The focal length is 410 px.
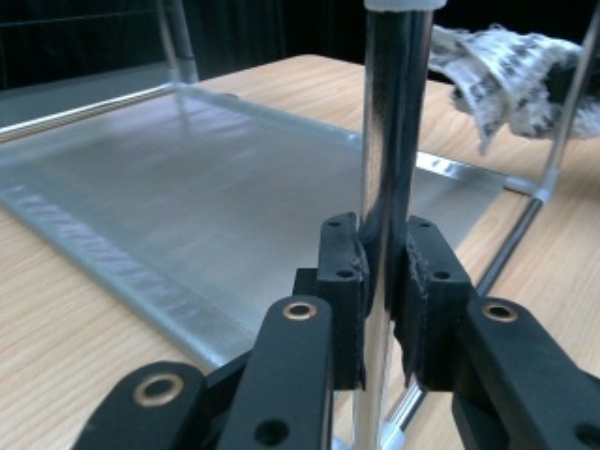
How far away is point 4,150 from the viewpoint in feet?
1.411

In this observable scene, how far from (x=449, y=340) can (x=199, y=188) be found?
0.986 ft

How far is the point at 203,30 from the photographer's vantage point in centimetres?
200.4

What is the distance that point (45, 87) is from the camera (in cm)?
151.2

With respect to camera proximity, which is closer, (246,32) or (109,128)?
(109,128)

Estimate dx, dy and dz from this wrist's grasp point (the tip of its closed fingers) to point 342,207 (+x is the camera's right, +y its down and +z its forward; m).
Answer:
(0.013, -0.021, 0.201)

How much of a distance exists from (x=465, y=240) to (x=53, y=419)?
250mm

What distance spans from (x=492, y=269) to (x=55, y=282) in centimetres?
27.2

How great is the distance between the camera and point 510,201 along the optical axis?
308 millimetres

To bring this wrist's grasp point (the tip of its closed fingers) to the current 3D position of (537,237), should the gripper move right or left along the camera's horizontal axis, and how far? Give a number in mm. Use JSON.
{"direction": "right", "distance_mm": 147}

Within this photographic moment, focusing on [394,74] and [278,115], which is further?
[278,115]

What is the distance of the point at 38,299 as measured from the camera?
0.254 metres

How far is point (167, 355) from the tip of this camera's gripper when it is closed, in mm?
145

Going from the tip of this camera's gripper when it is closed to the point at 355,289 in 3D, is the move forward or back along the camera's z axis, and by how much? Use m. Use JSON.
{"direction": "back", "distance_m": 0.034}

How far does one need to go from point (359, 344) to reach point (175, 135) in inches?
16.02

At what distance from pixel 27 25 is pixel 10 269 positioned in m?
1.646

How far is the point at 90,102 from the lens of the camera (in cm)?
161.1

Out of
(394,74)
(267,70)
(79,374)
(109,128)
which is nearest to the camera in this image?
(394,74)

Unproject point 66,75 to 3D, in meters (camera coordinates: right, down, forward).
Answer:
(-0.902, -0.580, 1.662)

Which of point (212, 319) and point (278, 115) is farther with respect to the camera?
point (278, 115)

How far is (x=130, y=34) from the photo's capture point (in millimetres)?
1703

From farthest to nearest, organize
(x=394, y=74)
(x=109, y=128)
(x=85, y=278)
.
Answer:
(x=109, y=128), (x=85, y=278), (x=394, y=74)

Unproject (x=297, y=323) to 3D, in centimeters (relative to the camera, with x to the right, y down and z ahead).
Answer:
(0.0, 1.7, 6.9)

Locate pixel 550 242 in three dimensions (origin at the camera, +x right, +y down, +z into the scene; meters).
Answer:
(0.173, 0.012, 0.265)

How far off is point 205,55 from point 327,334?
2.207 metres

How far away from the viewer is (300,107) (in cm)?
49.8

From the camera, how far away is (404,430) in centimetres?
17.1
